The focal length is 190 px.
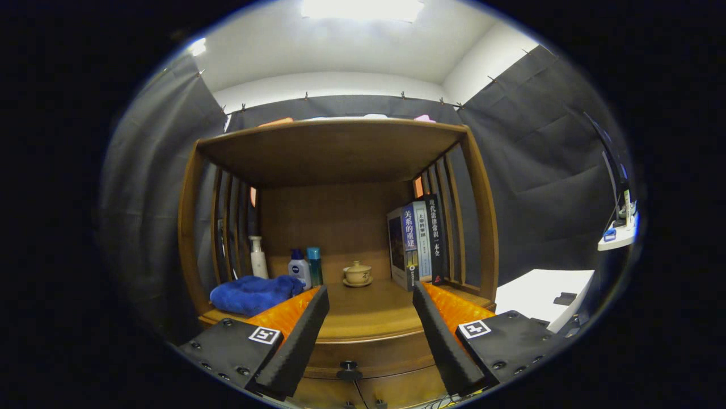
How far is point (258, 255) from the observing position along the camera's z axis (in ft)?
1.41

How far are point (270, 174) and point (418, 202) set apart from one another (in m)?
0.38

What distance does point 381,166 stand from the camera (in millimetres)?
458

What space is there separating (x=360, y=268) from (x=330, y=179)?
0.30 m

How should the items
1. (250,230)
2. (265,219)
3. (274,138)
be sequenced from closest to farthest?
(274,138), (250,230), (265,219)

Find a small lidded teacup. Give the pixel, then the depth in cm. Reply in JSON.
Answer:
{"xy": [357, 274], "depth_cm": 45.8}

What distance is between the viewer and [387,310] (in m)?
0.30

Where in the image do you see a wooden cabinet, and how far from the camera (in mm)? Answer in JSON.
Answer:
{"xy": [340, 228], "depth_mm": 558}

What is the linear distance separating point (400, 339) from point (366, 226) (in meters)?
0.40

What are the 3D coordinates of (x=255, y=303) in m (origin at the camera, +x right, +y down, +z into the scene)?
(-0.184, 0.170, 0.224)

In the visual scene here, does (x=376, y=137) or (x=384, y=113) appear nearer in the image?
(x=376, y=137)

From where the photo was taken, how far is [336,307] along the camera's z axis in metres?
0.33

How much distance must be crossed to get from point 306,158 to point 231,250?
304 millimetres

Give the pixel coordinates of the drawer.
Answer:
(368, 355)

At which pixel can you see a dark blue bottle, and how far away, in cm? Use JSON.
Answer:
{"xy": [299, 266], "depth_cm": 45.2}

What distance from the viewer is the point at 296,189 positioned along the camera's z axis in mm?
561

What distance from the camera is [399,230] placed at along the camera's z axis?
0.44 metres

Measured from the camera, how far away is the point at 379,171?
49.7 centimetres

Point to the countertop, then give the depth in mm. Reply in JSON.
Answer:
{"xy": [368, 318], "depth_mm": 272}

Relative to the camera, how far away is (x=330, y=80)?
4.212ft

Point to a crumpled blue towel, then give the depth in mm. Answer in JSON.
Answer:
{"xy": [253, 293], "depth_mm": 252}

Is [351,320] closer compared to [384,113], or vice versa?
[351,320]

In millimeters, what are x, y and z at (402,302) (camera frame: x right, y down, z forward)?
(71, 213, 336)
